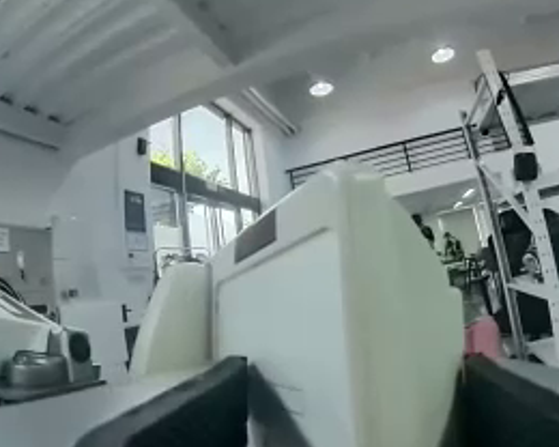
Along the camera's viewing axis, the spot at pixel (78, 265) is 259 cm out.
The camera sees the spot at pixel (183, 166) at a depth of 510 cm.
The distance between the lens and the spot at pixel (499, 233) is 143 cm.
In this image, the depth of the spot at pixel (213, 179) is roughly 586 cm.
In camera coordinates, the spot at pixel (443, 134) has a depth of 665 cm.
